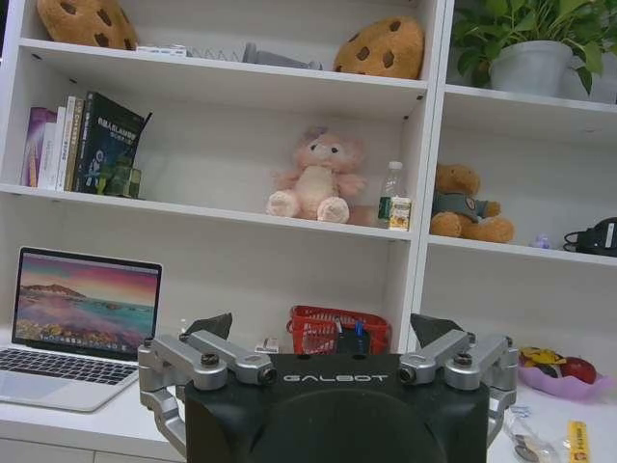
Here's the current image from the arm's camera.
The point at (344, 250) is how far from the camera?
108.6 cm

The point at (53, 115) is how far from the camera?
95.2 cm

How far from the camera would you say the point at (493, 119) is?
96.5 cm

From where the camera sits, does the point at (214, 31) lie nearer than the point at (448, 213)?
nope

